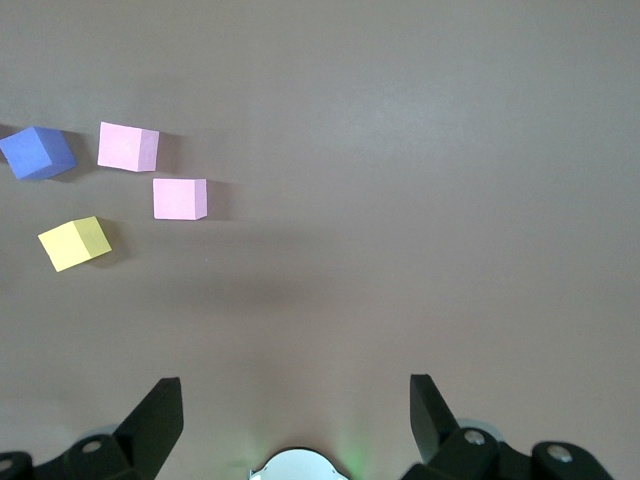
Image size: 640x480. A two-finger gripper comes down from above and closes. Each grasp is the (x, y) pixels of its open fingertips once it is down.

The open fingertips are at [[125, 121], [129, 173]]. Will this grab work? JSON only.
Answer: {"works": true}

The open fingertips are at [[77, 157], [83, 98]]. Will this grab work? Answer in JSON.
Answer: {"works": false, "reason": "misses"}

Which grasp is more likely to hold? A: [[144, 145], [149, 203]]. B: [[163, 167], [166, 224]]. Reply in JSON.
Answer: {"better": "B", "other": "misses"}

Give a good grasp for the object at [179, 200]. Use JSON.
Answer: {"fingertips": [[183, 173], [188, 221]]}

